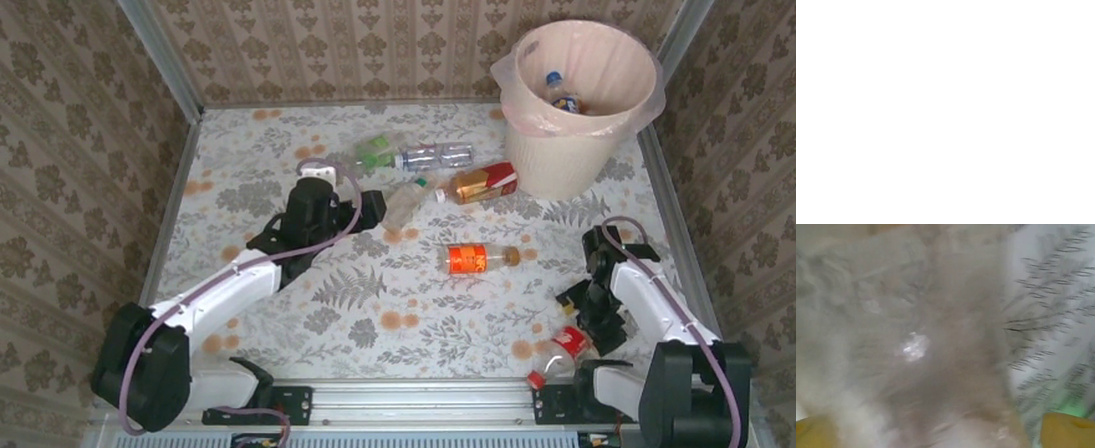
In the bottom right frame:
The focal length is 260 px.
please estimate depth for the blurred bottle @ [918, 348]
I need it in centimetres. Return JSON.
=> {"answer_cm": 10.3}
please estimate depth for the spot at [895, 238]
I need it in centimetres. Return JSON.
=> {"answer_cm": 8.2}
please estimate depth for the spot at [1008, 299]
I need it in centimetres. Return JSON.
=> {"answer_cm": 9.8}
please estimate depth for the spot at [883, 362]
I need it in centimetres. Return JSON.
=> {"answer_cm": 10.5}
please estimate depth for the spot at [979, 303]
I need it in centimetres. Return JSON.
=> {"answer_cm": 9.7}
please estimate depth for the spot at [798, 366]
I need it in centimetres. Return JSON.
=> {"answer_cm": 10.0}
